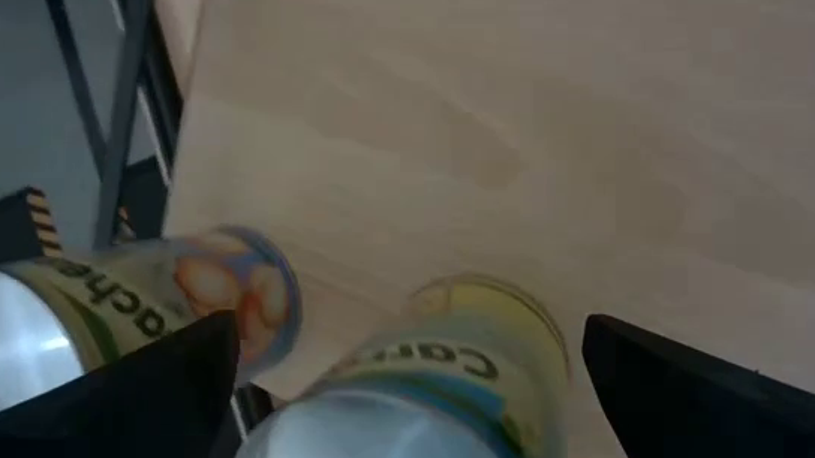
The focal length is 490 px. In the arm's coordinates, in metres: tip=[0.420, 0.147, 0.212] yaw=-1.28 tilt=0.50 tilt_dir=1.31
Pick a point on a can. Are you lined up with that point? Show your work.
Can: pixel (468, 359)
Going straight down, the gripper lands at: (424, 338)
Gap right in the image ≈ 0.009 m
Gap up in the image ≈ -0.006 m
Image right, in the arm's axes = (cos(yaw), sin(yaw)) = (cos(-1.28), sin(-1.28)) = (0.287, -0.958)
Image up, in the arm's axes = (-sin(yaw), cos(yaw)) = (0.958, 0.287)
Move = gap right · image right + gap up · image up = 0.009 · (0.287, -0.958) + (-0.006) · (0.958, 0.287) = (-0.003, -0.010) m
Target = tip + move = (0.420, 0.147) + (-0.003, -0.010) = (0.417, 0.137) m
Distance to move = √((-0.003)² + (-0.010)²) = 0.010 m
Lined up (within 0.02 m)? 0.010 < 0.02, so yes
